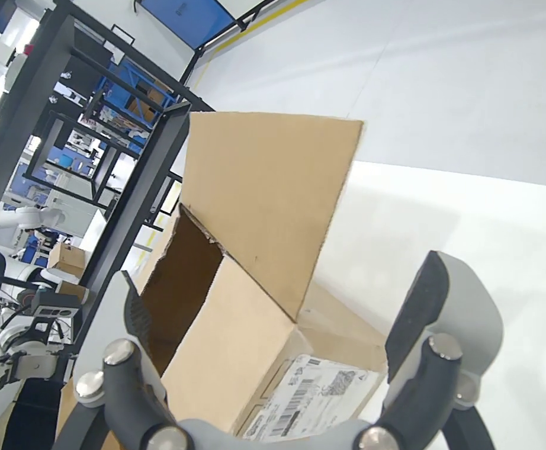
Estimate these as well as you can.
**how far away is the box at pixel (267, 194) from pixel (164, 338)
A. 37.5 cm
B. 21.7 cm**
A. 37.5 cm

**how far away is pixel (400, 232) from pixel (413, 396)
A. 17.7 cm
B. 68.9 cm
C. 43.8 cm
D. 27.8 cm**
D. 27.8 cm

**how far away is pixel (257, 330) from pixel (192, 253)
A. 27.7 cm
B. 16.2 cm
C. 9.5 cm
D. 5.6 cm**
A. 27.7 cm

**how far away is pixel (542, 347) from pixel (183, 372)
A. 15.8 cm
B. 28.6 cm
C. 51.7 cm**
B. 28.6 cm

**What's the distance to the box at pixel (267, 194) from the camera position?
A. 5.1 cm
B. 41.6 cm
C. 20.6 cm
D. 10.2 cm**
C. 20.6 cm

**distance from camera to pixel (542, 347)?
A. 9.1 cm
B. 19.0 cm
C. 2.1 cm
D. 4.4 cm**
B. 19.0 cm

